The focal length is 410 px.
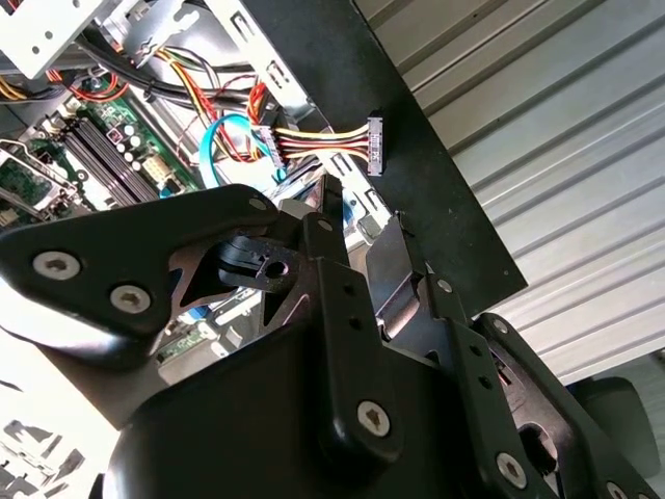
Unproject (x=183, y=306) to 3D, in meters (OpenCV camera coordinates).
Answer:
(-0.035, 0.014, 0.096)

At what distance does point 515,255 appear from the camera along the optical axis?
0.387 m

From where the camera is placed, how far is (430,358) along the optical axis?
0.334 feet

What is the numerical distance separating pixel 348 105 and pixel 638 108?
286mm

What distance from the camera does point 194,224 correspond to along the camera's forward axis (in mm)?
92

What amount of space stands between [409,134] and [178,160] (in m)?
0.249

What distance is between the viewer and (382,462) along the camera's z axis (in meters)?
0.061

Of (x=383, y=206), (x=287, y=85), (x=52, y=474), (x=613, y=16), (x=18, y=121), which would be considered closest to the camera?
(x=287, y=85)

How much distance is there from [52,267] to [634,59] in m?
0.394

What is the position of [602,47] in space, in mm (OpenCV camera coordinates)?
(204, -151, 306)

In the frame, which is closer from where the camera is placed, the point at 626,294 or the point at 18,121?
the point at 18,121

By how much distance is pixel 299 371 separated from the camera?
0.075 metres

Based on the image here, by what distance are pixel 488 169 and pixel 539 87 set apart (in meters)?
0.073

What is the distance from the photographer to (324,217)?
0.406ft

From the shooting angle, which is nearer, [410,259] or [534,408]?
[534,408]

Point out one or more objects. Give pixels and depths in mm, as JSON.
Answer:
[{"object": "loose power connector", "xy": [374, 146], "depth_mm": 161}]

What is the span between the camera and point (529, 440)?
0.333 ft

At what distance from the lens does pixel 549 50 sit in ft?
1.016
